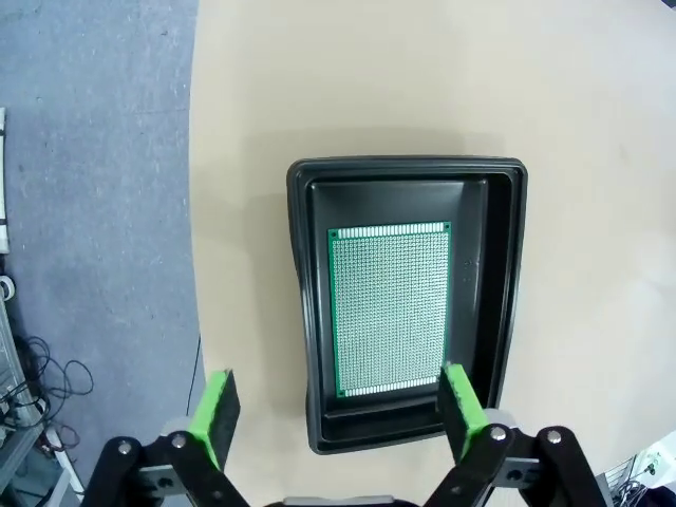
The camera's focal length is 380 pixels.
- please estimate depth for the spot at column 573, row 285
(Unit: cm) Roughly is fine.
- Estimated at 27 centimetres.
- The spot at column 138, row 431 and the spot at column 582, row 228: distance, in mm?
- Straight line: 1512 millimetres.
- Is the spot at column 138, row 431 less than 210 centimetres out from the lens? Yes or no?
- yes
